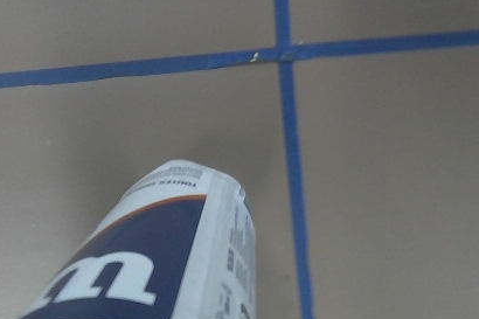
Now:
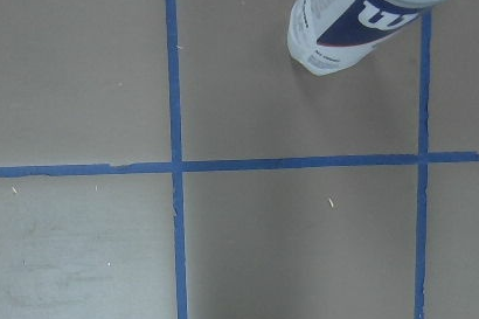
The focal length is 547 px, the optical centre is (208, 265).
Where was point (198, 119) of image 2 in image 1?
out of view
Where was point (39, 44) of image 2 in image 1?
out of view
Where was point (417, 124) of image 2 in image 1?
out of view
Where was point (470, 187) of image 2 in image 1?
out of view
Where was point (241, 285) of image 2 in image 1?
out of view
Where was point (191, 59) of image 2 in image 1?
out of view
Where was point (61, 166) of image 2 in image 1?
out of view
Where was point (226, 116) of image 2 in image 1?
out of view
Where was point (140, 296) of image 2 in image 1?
out of view
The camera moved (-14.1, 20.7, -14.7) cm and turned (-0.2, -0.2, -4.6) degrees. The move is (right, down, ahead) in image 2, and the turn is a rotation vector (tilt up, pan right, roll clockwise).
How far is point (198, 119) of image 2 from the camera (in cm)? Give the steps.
In image 1: out of view, so can't triangulate
Depth ≈ 51.5 cm
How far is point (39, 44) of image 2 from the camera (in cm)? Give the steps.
In image 1: out of view, so can't triangulate
Depth ≈ 49.9 cm
